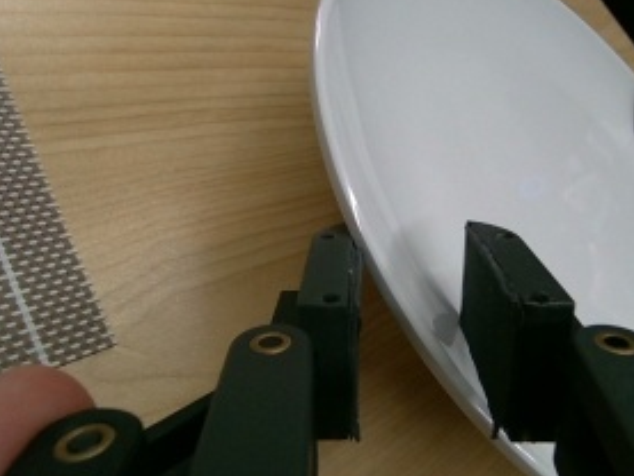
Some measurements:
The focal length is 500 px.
| the surface at column 605, row 124 camera depth | 209 mm. |
| the surface at column 129, row 191 observed depth | 125 mm. |
| the surface at column 111, row 152 observed depth | 128 mm. |
| the surface at column 527, row 46 z distance from camera | 205 mm. |
| the surface at column 511, row 60 observed depth | 199 mm. |
| camera depth of the surface at column 527, row 62 | 203 mm. |
| distance camera to the surface at column 614, row 97 | 211 mm. |
